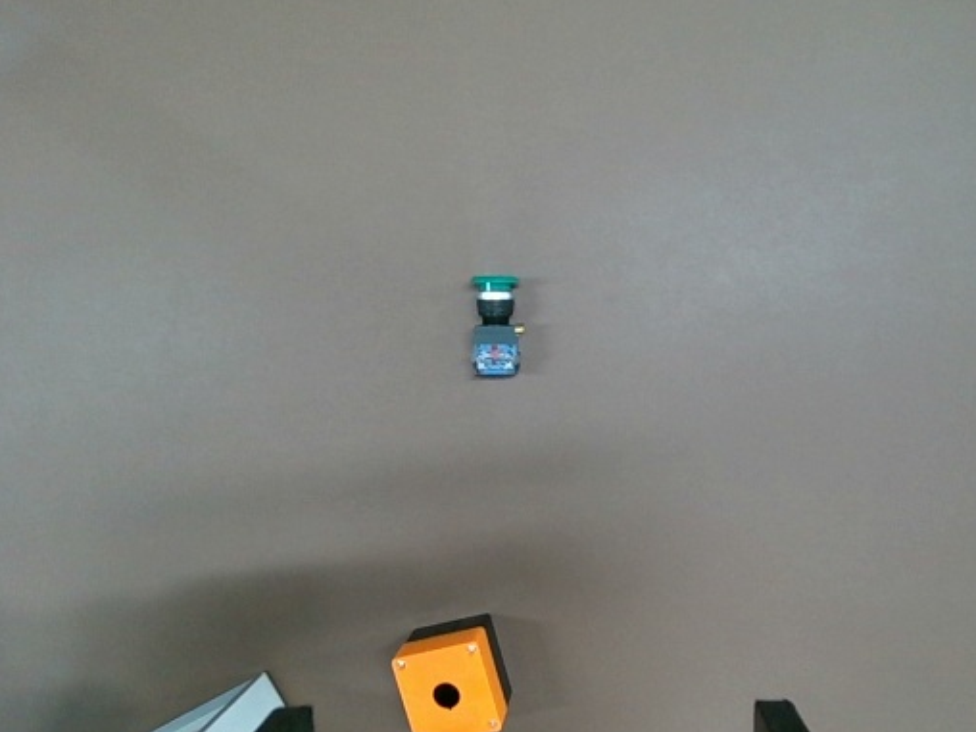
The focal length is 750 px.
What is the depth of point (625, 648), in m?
0.64
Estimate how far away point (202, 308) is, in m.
0.62
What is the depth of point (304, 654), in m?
0.66
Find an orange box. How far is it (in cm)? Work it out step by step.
Pixel: (450, 673)
Edges: (400, 694), (503, 670)
Size in the image = sqrt((503 - 400)^2 + (694 - 670)^2) = 106 px
True size: about 8.4 cm
Depth = focal length * true size / size in the image = 750 * 8.4 / 106 = 59.4 cm
